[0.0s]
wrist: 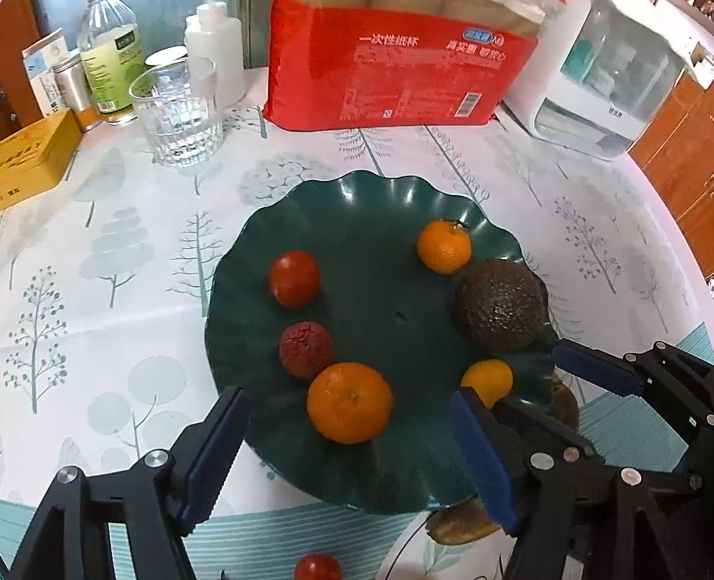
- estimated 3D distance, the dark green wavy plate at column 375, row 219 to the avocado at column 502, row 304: 0.118 metres
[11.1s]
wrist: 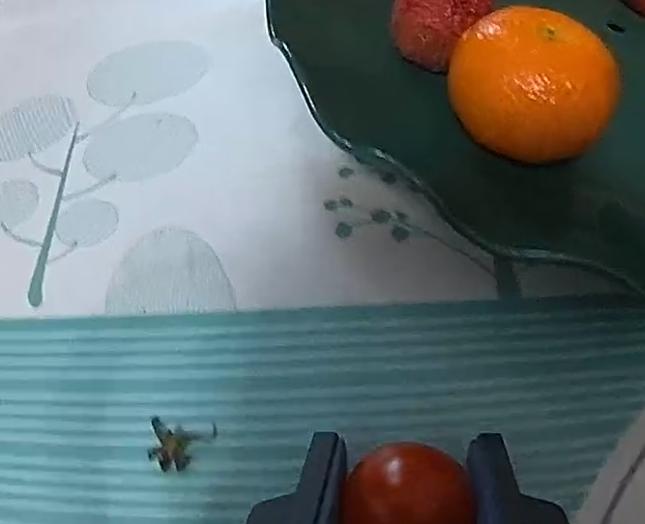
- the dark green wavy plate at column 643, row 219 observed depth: 0.146 metres
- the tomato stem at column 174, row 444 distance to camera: 0.130 metres
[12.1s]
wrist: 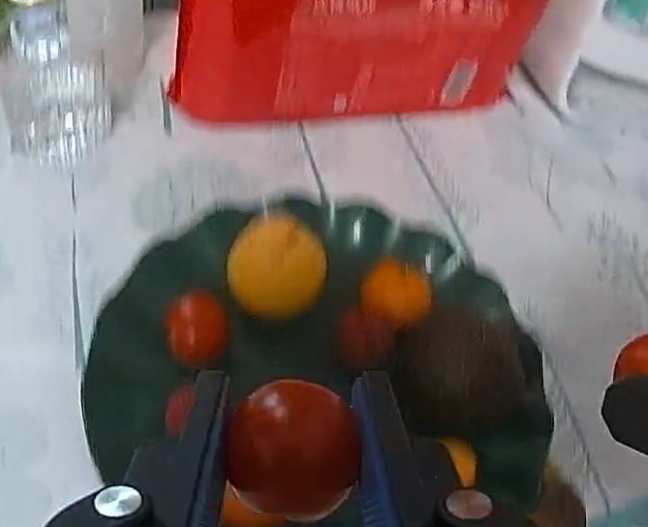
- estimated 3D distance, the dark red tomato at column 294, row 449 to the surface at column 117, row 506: 0.036 metres
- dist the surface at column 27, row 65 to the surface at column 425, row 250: 0.270 metres
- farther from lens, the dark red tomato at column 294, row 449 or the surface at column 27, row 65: the surface at column 27, row 65
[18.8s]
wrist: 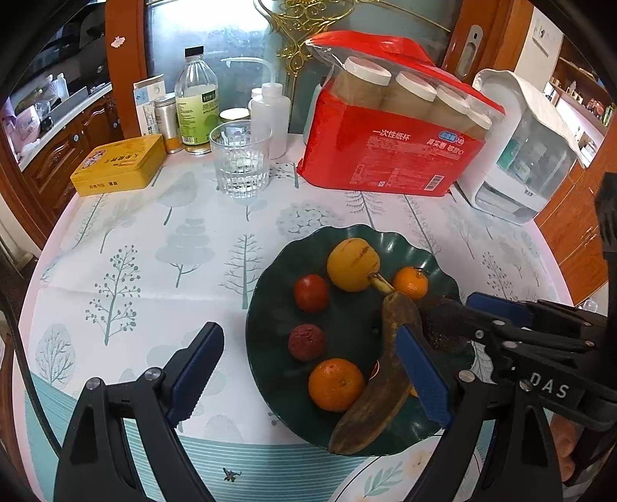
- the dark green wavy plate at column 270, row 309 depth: 0.211 metres
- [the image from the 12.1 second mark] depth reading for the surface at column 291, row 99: 0.418 metres
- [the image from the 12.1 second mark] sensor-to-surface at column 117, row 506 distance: 0.077 metres
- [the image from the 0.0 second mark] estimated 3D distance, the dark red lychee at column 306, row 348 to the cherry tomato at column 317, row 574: 0.130 metres
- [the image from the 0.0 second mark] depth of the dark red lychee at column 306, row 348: 0.182 metres
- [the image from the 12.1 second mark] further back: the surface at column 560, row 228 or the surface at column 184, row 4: the surface at column 560, row 228
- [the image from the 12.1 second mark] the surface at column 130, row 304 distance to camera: 0.298 metres
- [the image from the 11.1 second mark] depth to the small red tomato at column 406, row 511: 0.098 metres
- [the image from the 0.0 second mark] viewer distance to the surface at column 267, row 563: 0.145 metres
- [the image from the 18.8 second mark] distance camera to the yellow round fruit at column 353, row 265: 0.212 metres
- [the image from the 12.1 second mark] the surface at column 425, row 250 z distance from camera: 0.358 metres
